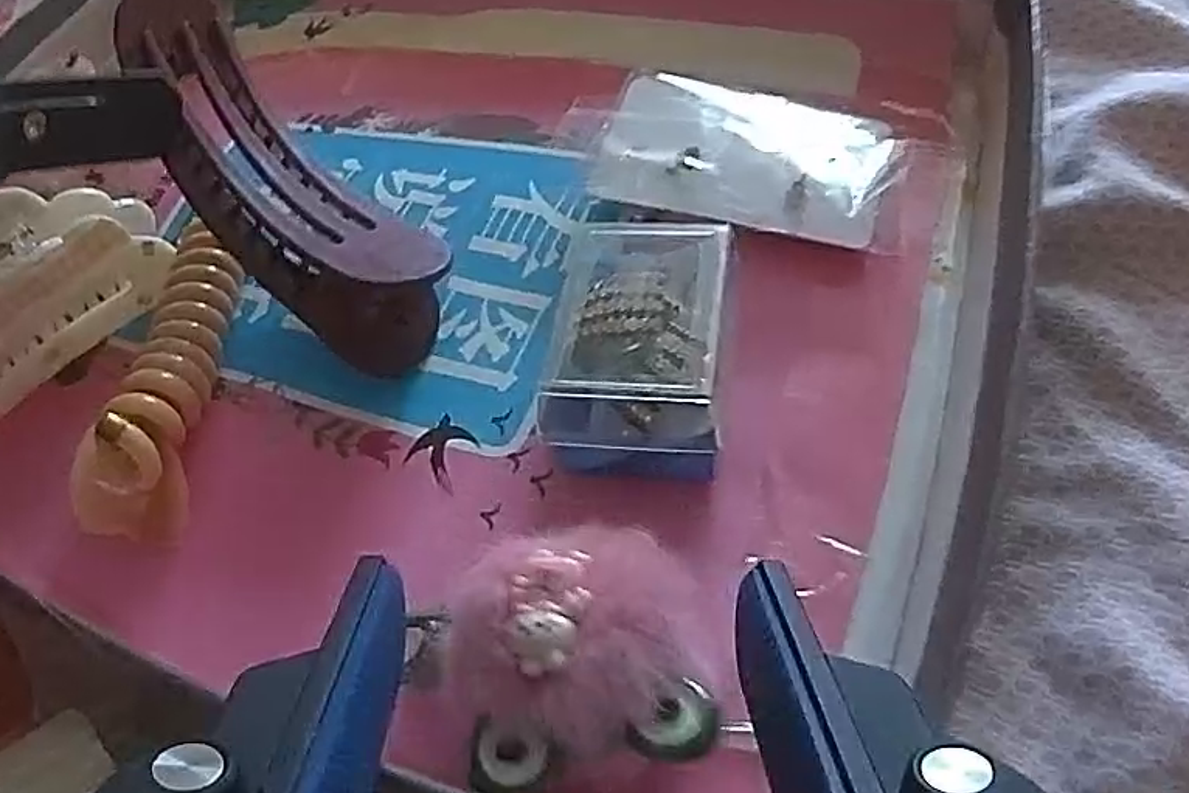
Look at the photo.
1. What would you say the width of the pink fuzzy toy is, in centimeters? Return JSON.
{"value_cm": 3.6}
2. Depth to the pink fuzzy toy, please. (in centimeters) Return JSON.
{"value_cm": 12.4}
